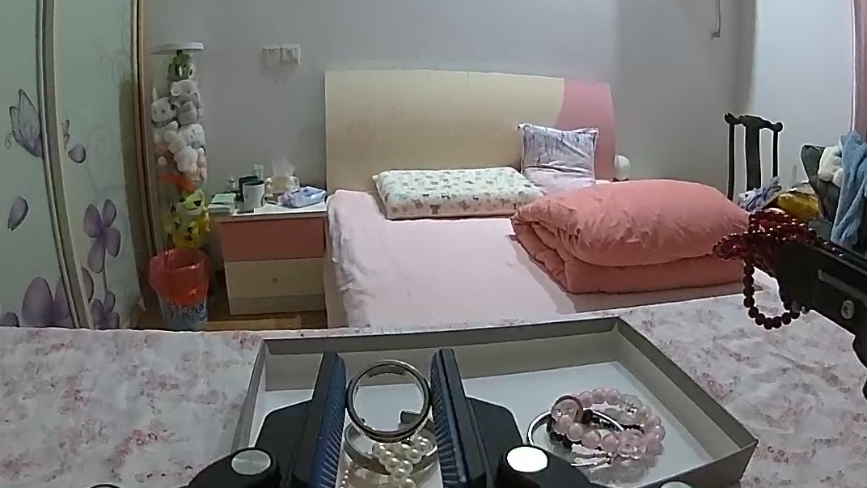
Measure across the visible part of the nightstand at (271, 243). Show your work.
Physical span ~ 47.1 cm
Opposite edges: (269, 204), (275, 313)
Span in pixels = sqrt((275 - 269)**2 + (313 - 204)**2) = 109 px
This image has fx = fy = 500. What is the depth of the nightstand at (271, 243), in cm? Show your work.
Distance = focal length * physical span / span in pixels = 500 * 47.1 / 109 = 216.1 cm
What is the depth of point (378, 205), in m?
2.10
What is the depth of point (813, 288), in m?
0.12
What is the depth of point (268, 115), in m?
2.21
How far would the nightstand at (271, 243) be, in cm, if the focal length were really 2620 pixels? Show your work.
Distance = focal length * physical span / span in pixels = 2620 * 47.1 / 109 = 1132.1 cm
